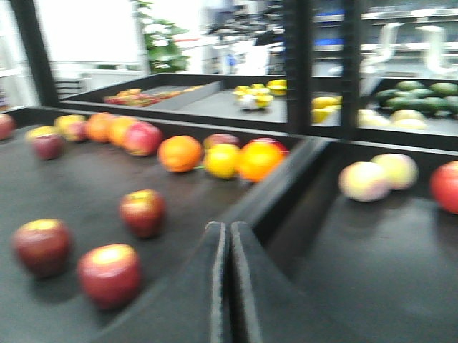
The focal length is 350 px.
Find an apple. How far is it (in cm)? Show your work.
Position in the image: (41, 242)
Edge pixels: (36, 220), (50, 276)
Apparent size = sqrt((50 - 36)^2 + (276 - 220)^2) = 58 px
Real size: about 8.5 cm
Distance = focal length * real size / apparent size = 350 * 8.5 / 58 = 51.3 cm
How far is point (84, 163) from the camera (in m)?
0.968
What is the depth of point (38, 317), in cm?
45.7
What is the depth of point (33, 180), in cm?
88.1
